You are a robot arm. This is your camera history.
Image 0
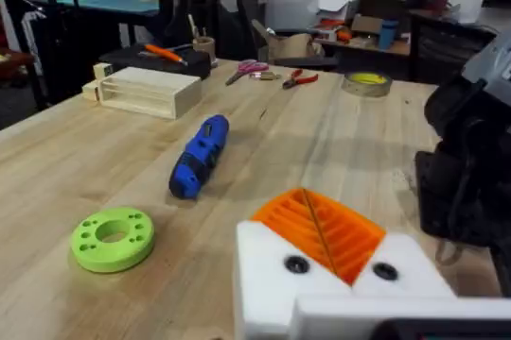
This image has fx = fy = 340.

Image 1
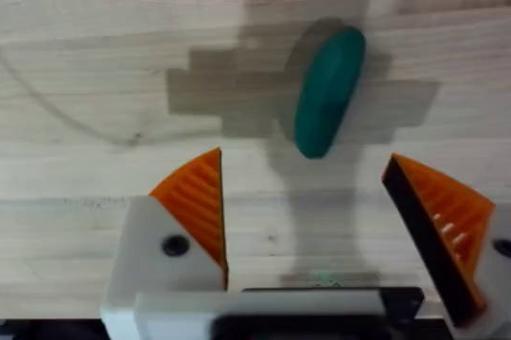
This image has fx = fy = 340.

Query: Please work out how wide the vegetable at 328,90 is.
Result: 3.0 centimetres
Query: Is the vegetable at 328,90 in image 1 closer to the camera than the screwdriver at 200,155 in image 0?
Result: Yes
